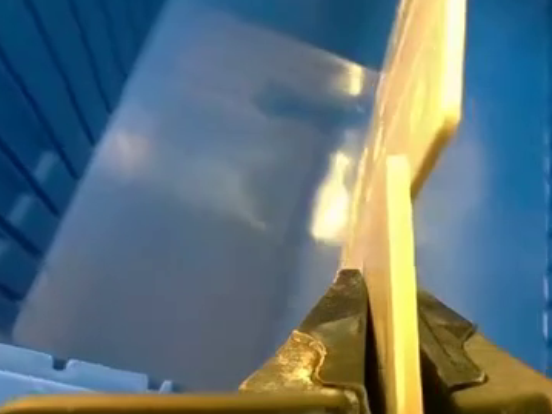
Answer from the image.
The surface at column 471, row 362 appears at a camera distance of 6.3 cm.
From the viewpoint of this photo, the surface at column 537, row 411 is 3.8 cm away.
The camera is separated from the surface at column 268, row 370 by 6.4 cm.
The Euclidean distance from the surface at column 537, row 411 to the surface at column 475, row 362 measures 2.6 cm.
